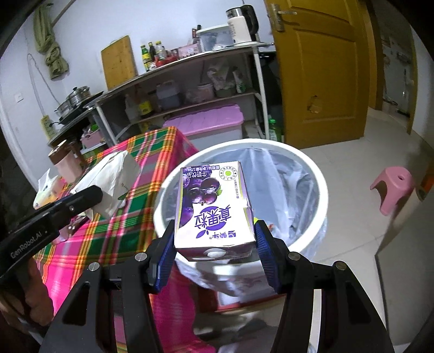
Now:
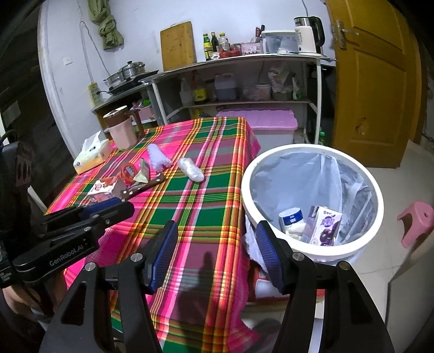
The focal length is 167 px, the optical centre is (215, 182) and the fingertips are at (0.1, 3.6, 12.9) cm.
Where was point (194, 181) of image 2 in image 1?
[118, 207]
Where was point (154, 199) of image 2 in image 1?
[90, 231]
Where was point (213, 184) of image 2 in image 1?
[134, 207]
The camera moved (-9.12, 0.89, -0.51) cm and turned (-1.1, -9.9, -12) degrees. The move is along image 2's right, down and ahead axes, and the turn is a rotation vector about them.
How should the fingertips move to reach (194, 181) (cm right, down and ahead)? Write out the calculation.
Match in image 1: (118, 207)
Lens distortion: too large to triangulate
Depth by eye ≈ 27.9 cm
Right of the camera ≈ -3.7 cm
Down from the camera ≈ -0.3 cm
Offset = (right, down, depth) - fingertips = (-3.7, -0.3, 27.9) - (0.1, 3.6, 12.9) = (-3.8, -3.9, 15.0) cm
Is that point where the fingertips would close? no
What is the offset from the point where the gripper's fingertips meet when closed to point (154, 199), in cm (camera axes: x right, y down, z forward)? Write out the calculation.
Match in image 1: (90, 231)
Lens distortion: too large to triangulate
Depth by eye ≈ 27.4 cm
Right of the camera ≈ -10.5 cm
Down from the camera ≈ 3.0 cm
Offset = (right, down, depth) - fingertips = (-10.5, 3.0, 27.4) - (0.1, 3.6, 12.9) = (-10.6, -0.6, 14.5) cm
Is that point where the fingertips would close? no
